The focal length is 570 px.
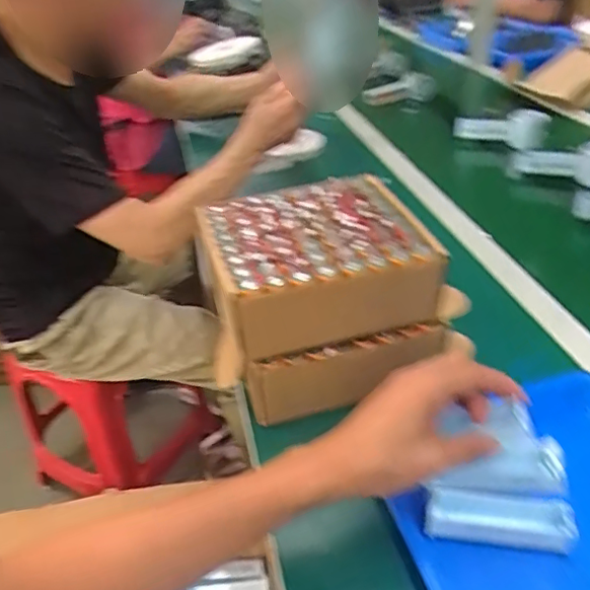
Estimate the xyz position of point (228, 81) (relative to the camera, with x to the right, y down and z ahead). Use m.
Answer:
(-0.123, -0.397, 1.063)

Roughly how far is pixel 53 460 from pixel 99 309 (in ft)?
1.87

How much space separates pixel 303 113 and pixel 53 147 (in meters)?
0.41

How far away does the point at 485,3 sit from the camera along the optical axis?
52.87 inches

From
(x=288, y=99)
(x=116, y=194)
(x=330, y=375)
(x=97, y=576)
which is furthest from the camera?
(x=288, y=99)

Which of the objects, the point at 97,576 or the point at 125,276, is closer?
the point at 97,576

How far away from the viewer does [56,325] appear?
3.236ft

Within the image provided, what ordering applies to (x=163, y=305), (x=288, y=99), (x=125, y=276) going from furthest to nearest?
1. (x=125, y=276)
2. (x=163, y=305)
3. (x=288, y=99)

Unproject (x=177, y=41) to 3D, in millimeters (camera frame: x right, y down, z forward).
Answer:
(-325, -704, 1585)

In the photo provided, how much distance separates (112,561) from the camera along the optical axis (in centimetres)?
37.7

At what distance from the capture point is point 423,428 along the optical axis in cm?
40.0

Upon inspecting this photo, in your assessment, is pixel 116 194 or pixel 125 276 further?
pixel 125 276

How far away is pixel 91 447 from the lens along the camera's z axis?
1.41m

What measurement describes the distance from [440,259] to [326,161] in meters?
0.66

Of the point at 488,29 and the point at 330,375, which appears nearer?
the point at 330,375

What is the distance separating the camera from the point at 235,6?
5.860 ft

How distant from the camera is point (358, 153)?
3.665ft

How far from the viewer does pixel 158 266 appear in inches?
46.71

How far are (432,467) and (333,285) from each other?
0.17 metres

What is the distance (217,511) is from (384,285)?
229mm

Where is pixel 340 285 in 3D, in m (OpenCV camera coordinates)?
(0.039, -0.008, 0.489)

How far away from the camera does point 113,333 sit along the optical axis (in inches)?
40.03

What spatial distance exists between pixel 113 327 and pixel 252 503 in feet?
2.27
